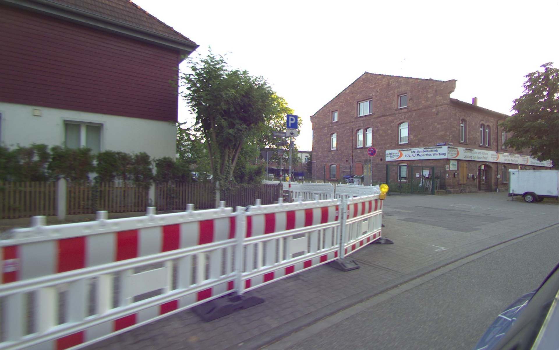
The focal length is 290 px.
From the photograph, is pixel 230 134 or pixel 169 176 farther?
pixel 230 134

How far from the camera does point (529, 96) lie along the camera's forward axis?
19394mm

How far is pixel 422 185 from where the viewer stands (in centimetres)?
2413

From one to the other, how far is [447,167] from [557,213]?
11.9 metres

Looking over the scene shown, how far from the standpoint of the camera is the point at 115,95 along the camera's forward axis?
9717 millimetres

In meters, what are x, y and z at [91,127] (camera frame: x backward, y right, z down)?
(-9.74, -6.20, -1.42)

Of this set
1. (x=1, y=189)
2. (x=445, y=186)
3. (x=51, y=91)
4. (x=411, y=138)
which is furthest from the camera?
(x=411, y=138)

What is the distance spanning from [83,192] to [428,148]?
2566cm

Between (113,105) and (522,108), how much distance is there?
24.9m

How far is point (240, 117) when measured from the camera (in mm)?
10695

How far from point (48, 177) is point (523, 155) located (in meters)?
41.7

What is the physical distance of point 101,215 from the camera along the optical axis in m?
8.11

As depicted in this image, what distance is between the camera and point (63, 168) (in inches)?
299

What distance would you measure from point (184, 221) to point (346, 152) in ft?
91.4

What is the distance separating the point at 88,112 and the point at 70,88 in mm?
804

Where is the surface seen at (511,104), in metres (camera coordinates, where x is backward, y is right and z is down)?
(-22.45, 18.35, -4.98)

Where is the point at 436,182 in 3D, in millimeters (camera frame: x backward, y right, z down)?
(-24085, 13414, 868)

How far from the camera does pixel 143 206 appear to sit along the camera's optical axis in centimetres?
879

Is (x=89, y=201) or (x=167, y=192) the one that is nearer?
(x=89, y=201)

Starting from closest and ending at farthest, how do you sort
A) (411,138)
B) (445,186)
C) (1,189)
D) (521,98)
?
(1,189), (521,98), (445,186), (411,138)

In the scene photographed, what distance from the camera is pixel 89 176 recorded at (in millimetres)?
8046

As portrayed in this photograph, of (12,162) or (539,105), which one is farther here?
(539,105)

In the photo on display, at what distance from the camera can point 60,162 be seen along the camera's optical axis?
755cm
